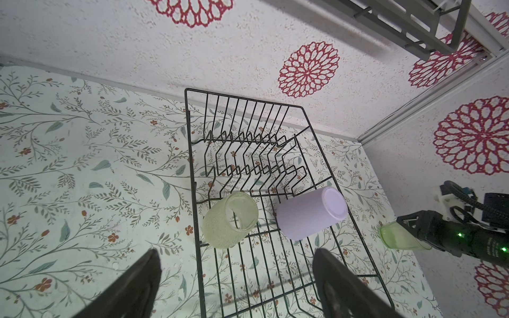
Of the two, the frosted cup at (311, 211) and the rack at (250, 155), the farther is the rack.
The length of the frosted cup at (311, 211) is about 5.7 inches.
